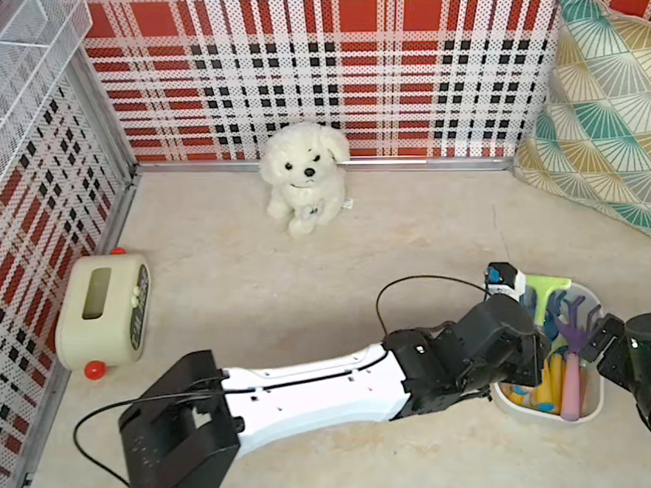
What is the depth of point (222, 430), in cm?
43.8
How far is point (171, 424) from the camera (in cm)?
48.6
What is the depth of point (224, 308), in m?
1.02
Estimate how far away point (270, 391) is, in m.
0.48
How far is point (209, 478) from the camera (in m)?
0.43
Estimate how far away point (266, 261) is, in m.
1.09
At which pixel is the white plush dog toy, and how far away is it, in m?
(302, 167), 0.995 m
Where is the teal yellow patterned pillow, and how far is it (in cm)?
(650, 123), 92.4 cm
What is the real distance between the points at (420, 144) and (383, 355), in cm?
79.2
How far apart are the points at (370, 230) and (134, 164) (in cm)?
57.2
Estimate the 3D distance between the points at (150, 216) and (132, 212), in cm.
3.6
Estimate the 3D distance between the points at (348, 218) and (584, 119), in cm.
48.0
